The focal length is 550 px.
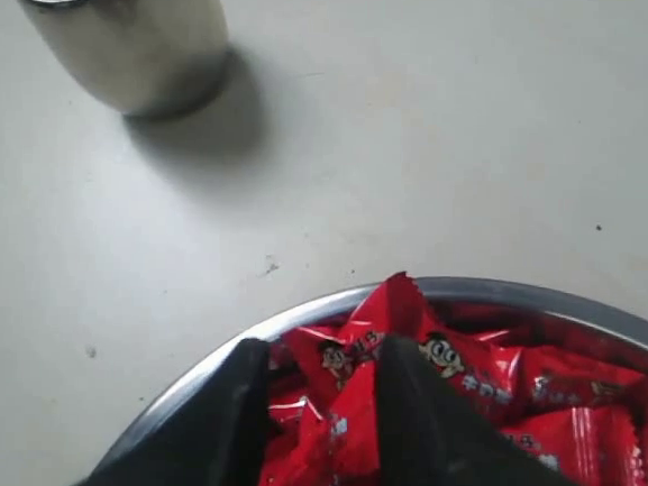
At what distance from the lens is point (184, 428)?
8.1 cm

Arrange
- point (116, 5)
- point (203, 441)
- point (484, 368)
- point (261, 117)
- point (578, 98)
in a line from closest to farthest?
1. point (203, 441)
2. point (484, 368)
3. point (116, 5)
4. point (578, 98)
5. point (261, 117)

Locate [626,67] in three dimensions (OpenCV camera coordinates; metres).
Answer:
(0.124, -0.072, 0.228)

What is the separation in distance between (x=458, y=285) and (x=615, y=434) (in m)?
0.057

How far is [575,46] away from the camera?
237 mm

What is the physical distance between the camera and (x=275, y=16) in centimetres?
28.0

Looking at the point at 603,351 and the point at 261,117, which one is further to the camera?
the point at 261,117

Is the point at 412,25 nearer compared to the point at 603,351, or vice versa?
the point at 603,351

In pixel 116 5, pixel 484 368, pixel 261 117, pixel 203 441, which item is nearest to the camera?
pixel 203 441

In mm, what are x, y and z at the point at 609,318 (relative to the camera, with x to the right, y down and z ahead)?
(78, 21, 154)

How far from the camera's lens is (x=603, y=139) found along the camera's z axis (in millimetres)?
216

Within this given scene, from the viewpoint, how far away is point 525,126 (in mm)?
226

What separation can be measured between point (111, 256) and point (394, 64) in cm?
15.1

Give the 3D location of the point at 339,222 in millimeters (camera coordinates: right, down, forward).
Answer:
(6, -8, 223)

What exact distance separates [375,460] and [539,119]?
0.509ft

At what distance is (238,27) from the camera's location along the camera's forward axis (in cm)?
28.1

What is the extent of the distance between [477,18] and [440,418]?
0.723 ft

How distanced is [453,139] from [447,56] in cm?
4.5

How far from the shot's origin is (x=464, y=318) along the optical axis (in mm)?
166

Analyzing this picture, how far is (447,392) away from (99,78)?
7.94 inches

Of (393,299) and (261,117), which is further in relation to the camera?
(261,117)

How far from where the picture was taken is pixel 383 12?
0.875ft

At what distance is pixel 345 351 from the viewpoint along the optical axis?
0.516ft
